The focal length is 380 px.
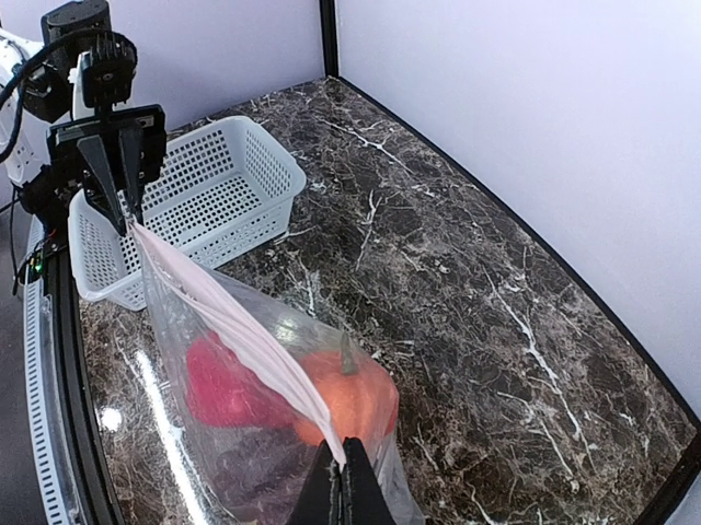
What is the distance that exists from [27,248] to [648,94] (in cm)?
107.3

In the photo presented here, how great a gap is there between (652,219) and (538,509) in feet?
1.262

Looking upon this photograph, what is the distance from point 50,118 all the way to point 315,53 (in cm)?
80.1

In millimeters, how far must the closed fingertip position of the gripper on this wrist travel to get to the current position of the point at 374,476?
24

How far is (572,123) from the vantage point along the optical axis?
1.400 ft

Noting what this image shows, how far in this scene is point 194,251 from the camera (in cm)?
45.5

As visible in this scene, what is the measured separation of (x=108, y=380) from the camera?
437mm

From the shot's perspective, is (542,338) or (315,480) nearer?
(315,480)

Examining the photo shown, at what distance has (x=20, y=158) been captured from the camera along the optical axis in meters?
0.468

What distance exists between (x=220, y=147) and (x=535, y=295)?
0.574 meters

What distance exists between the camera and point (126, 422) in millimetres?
402

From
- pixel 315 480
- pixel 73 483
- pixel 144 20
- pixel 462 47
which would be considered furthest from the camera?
pixel 144 20

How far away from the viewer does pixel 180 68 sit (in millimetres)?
755

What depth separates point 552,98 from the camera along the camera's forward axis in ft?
1.438

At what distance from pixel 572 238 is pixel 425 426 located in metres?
0.368

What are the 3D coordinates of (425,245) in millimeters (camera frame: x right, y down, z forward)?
(129, -27, 555)

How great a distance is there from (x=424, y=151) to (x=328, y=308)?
38.6 centimetres

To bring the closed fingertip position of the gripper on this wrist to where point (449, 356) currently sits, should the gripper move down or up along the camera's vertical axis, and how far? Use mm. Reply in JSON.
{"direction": "down", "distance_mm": 64}

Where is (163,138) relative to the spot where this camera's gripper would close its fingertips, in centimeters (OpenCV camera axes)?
(-15.4, -16.1, 19.8)

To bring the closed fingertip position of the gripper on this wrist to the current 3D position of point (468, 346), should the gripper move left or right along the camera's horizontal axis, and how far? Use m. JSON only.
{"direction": "right", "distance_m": 0.164}

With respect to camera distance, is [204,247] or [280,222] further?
[280,222]

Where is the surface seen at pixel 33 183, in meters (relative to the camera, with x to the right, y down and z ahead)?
(-0.562, -0.147, 0.518)

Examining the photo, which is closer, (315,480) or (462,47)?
(315,480)

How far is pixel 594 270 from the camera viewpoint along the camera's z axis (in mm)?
493

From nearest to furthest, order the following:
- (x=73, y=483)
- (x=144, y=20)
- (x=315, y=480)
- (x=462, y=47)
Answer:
(x=315, y=480) → (x=73, y=483) → (x=462, y=47) → (x=144, y=20)

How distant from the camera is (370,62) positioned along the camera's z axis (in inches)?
31.49

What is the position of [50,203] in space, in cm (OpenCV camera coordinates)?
(-56.8, -11.7, 58.1)
